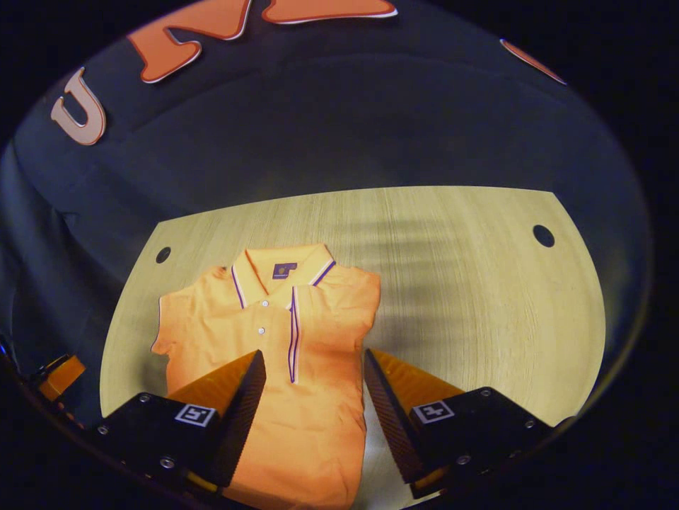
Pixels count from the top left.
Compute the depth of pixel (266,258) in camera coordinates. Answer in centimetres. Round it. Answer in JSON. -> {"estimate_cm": 37}
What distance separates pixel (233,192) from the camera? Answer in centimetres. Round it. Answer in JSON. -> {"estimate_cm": 44}
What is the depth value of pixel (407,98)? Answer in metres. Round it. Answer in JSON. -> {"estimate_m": 0.23}
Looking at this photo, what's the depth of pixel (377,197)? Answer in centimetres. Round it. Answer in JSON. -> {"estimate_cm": 42}
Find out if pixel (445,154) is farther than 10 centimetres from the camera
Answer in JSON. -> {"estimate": true}
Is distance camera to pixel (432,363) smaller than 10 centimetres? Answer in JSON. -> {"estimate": false}
